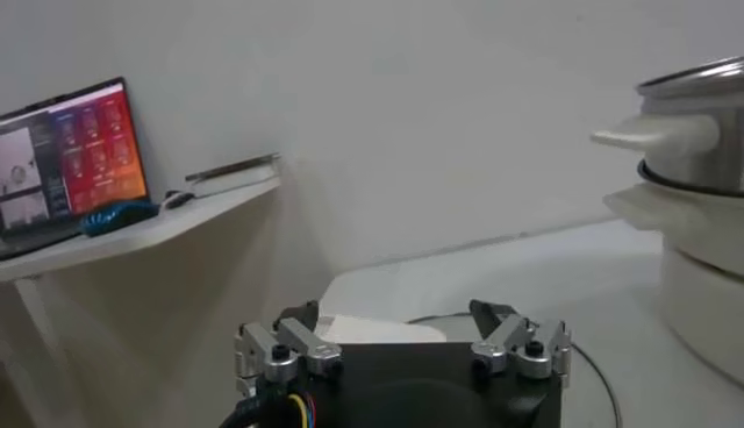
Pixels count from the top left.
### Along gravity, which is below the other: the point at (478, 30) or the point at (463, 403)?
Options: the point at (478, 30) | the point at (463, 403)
the point at (463, 403)

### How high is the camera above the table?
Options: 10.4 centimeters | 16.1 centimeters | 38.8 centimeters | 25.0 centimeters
25.0 centimeters

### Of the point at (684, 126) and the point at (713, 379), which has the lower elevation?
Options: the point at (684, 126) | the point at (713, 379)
the point at (713, 379)

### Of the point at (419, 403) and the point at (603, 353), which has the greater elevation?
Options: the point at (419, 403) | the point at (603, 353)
the point at (419, 403)

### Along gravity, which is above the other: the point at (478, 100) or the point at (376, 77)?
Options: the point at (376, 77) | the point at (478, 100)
the point at (376, 77)

